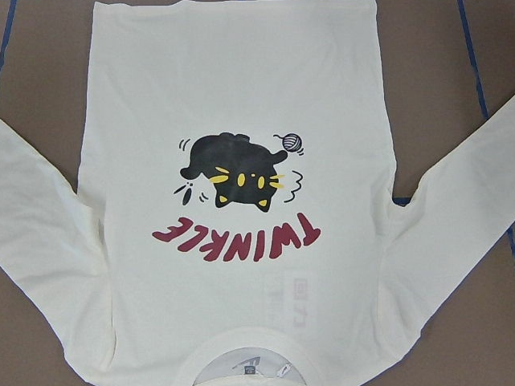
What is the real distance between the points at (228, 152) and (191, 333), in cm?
27.2
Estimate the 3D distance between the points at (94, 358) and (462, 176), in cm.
59.6
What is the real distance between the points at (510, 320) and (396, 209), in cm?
21.9
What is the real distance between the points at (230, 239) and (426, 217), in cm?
29.7
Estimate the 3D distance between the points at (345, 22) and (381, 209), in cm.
34.2
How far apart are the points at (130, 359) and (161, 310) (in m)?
0.07
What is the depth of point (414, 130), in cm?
90.5
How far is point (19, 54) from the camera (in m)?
0.93
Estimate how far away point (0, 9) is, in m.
0.96
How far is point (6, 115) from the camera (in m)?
0.88
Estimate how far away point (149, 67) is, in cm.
92.2
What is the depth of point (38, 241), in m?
0.80
